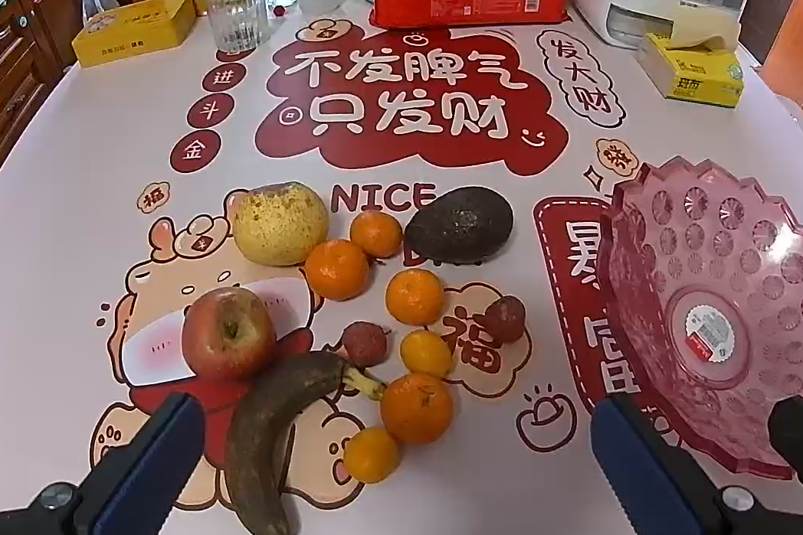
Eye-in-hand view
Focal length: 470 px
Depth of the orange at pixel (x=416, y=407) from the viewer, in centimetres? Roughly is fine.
27 centimetres

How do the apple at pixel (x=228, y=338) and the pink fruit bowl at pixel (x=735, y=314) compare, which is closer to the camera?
the apple

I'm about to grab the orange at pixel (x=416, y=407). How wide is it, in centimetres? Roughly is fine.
4 centimetres

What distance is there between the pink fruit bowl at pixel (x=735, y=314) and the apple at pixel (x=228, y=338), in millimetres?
409 millimetres

